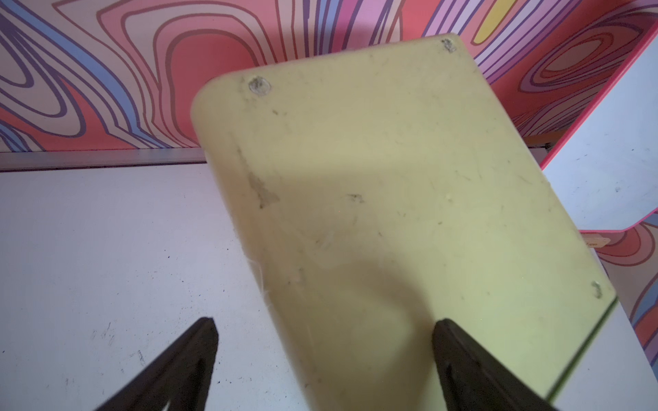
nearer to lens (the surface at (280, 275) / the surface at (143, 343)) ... the surface at (280, 275)
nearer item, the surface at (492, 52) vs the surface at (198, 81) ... the surface at (198, 81)
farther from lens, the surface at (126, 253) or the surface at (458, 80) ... the surface at (126, 253)
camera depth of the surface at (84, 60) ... 20.6 cm
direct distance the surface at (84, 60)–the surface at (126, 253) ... 18.5 cm
